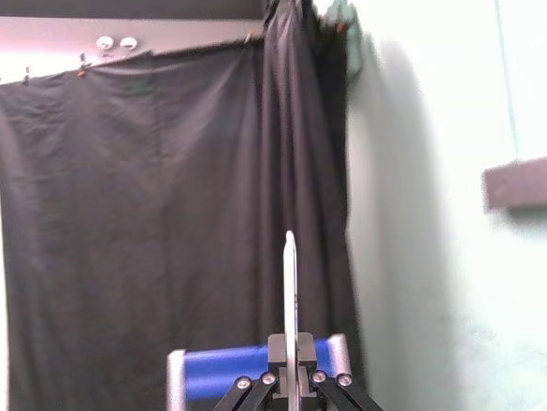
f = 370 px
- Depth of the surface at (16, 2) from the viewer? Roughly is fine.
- 154 cm, roughly.
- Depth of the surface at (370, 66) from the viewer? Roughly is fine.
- 130 cm, roughly.
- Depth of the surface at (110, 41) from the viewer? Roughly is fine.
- 151 cm, roughly.
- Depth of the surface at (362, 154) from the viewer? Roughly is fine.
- 140 cm, roughly.
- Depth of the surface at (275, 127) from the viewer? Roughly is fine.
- 120 cm, roughly.
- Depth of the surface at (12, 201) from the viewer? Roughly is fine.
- 143 cm, roughly.
